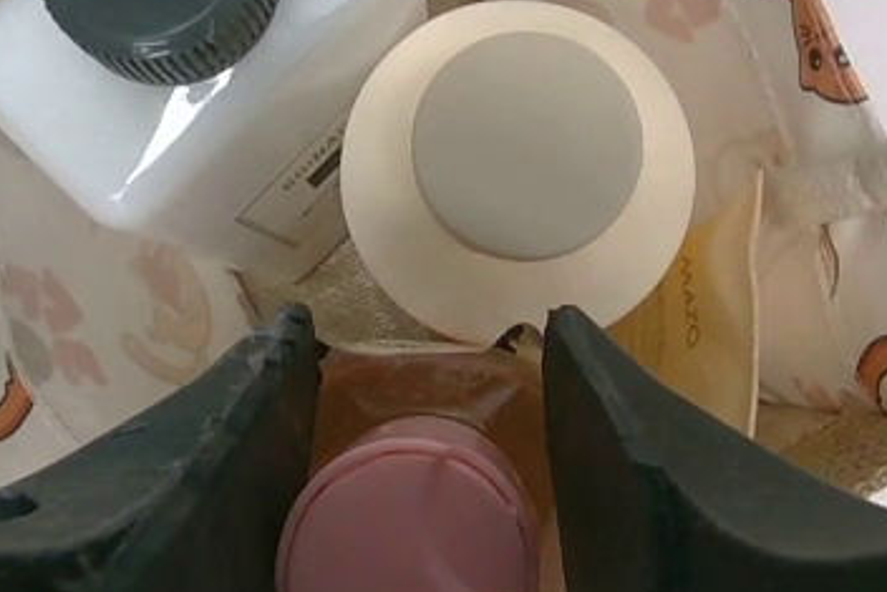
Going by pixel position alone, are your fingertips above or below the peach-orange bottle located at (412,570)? above
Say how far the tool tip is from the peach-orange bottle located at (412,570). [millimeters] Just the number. 47
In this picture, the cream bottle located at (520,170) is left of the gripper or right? right
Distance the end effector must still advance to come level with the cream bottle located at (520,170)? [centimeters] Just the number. 2.8
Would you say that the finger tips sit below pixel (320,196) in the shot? yes
